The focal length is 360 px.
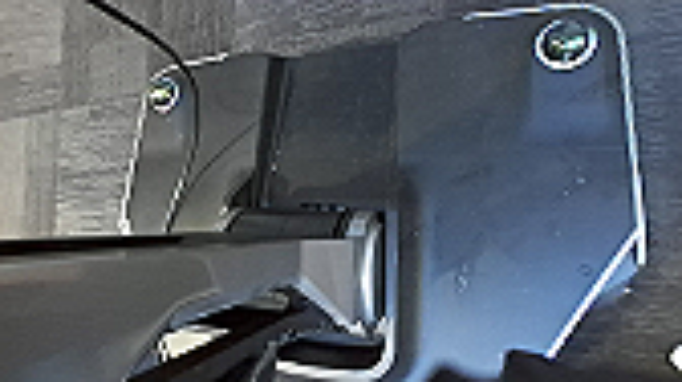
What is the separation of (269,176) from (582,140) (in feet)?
1.208

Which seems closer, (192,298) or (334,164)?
(192,298)

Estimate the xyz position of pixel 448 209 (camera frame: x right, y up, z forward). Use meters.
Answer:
(0.127, -0.016, 0.384)

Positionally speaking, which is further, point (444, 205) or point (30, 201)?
point (30, 201)

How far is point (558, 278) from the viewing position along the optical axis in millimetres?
340

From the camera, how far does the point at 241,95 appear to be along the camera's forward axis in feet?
1.688

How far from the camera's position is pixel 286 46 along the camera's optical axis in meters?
0.805

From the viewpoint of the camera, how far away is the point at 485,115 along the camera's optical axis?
0.393 metres

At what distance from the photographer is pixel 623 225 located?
330 mm

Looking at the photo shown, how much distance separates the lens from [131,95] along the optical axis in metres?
0.951

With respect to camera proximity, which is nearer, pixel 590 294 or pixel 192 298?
pixel 192 298

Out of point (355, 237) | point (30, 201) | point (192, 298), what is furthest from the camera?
point (30, 201)

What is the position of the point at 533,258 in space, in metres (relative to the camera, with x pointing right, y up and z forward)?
(0.201, -0.063, 0.350)

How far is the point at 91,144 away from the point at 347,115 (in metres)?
0.855

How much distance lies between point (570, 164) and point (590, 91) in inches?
3.16

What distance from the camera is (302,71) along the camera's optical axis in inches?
21.18

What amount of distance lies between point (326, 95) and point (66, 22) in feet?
3.390

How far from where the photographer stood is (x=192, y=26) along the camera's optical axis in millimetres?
898

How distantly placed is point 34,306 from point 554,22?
47.4 centimetres

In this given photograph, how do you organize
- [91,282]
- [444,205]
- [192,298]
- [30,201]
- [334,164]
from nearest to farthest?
[91,282], [192,298], [444,205], [334,164], [30,201]

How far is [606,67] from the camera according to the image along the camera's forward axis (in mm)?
361

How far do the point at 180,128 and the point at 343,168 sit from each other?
0.865 feet

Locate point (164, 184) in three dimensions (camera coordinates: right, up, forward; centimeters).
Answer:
(-24.9, 1.4, 52.9)
